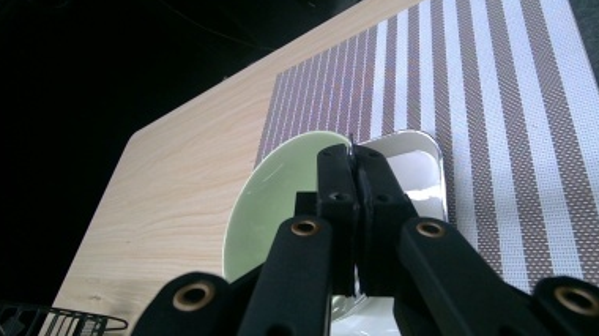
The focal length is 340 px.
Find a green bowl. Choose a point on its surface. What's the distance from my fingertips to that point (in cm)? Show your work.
Where the fingertips would meet: pixel (340, 166), depth: about 11.2 cm
Green bowl: pixel (282, 177), depth: about 25.1 cm
Ahead = object depth - fingertip depth = 25.1 - 11.2 = 13.9 cm
Right of the fingertips: about -3.1 cm
Down from the fingertips: about 1.6 cm
Distance = sqrt(ahead^2 + right^2 + down^2) = sqrt(13.9^2 + (-3.1)^2 + 1.6^2) = 14.3 cm
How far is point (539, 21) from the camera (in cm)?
23.5
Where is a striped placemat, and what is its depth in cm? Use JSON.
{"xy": [467, 71], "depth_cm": 25.5}
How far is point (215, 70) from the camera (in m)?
1.712
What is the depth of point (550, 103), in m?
0.205
